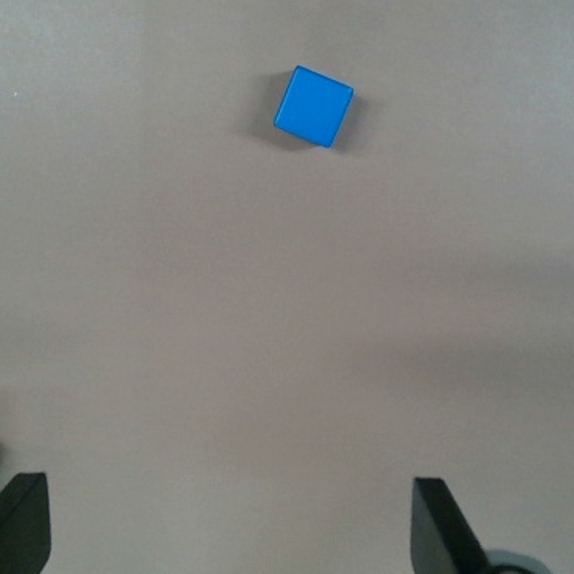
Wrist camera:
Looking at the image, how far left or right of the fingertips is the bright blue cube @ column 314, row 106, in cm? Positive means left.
-4.3
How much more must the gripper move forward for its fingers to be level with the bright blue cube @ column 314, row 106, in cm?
34.1
